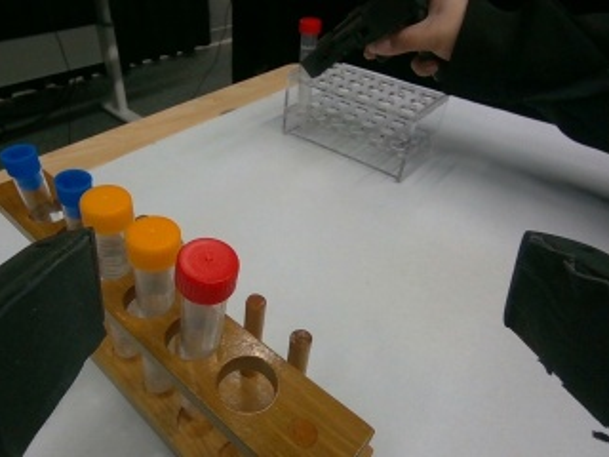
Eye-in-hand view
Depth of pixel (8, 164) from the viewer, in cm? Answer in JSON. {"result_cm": 18.7}
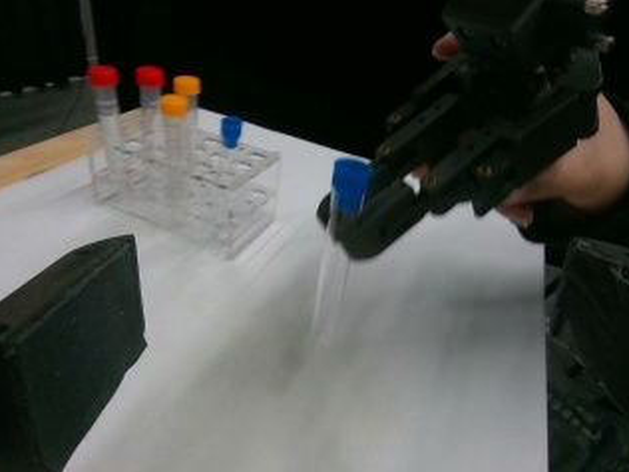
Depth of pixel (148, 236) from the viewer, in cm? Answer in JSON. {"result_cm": 38.4}
